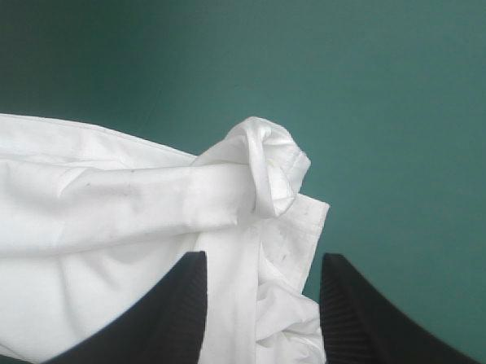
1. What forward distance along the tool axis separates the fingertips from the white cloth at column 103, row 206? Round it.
Approximately 13cm
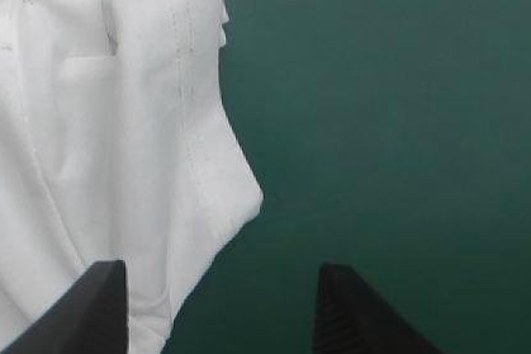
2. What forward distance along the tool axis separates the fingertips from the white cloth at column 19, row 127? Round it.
Approximately 11cm
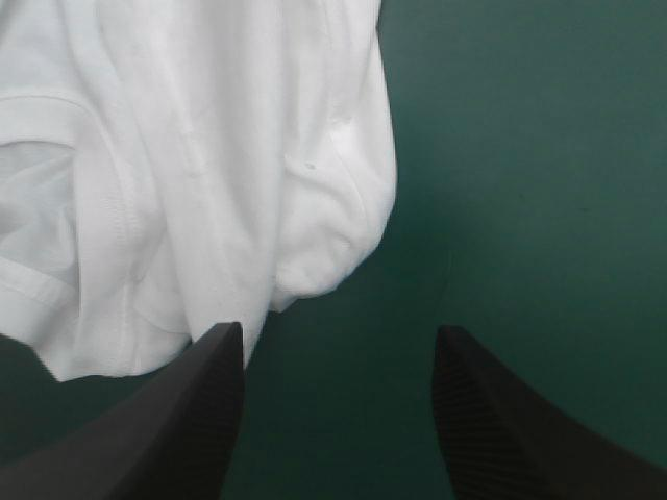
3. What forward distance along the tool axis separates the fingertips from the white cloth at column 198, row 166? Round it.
Approximately 10cm
